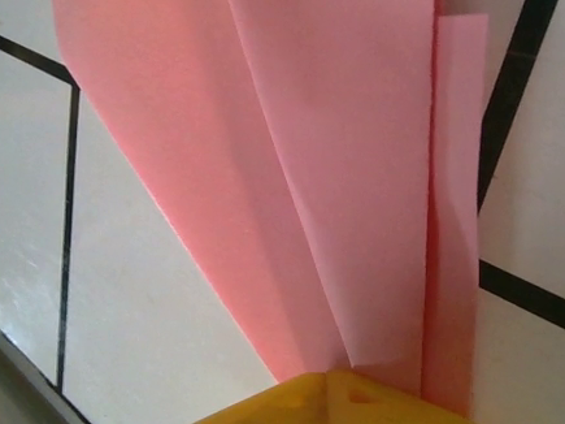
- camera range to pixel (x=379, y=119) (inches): 2.9
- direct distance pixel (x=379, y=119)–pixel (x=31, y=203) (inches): 4.7
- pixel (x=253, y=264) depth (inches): 3.9
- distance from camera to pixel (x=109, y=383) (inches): 5.7
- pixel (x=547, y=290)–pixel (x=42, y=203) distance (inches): 5.3
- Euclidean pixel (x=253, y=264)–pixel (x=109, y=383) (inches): 2.9
